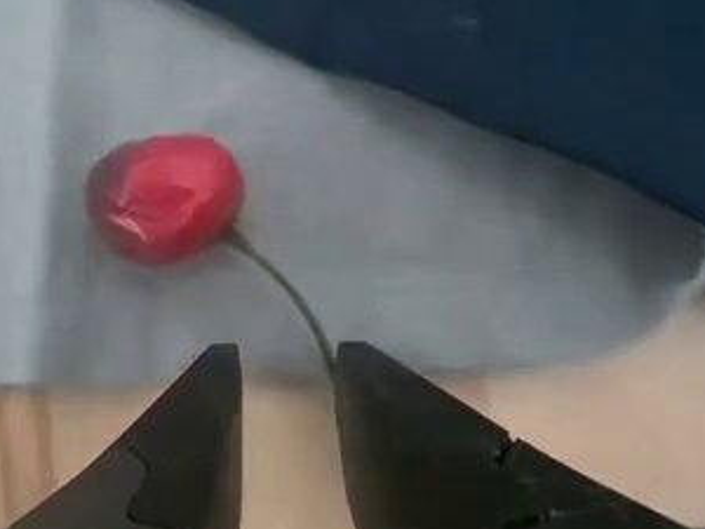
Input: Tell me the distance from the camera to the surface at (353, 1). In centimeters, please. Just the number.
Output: 11.3
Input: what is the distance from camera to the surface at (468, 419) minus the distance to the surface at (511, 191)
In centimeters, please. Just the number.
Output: -2.8
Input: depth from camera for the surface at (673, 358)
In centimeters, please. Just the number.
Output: 11.5
